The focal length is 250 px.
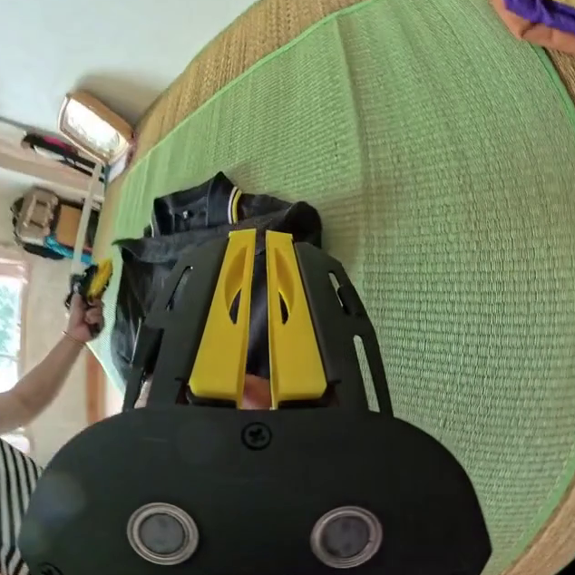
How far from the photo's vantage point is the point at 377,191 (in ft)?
0.829

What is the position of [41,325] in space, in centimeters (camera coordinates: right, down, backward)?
(-318.0, 67.5, -233.7)

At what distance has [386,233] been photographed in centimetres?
24.8

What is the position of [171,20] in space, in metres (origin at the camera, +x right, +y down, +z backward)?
(-0.321, -0.786, -0.420)

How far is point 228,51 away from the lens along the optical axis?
18.44 inches

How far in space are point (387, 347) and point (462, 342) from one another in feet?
0.234

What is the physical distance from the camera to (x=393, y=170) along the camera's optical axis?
24.2 cm

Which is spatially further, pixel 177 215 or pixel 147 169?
pixel 147 169

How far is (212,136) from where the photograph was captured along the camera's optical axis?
47.4cm

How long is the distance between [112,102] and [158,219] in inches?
32.96

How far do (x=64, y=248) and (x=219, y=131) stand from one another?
290.7cm

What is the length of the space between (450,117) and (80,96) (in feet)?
4.210

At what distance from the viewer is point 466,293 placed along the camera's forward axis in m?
0.201

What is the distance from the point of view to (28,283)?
84.83 inches

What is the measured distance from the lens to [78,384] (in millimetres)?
2818

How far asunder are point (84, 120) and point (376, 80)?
1.288m

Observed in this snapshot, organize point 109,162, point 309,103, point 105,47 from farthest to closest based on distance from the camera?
1. point 109,162
2. point 105,47
3. point 309,103

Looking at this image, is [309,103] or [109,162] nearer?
[309,103]

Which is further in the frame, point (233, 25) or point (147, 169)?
point (147, 169)

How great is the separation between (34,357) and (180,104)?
3.778 meters

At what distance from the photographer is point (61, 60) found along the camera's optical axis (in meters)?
0.428

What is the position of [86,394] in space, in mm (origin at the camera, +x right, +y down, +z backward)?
(-2898, 1765, -2913)

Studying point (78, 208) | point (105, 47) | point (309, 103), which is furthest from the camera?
point (78, 208)
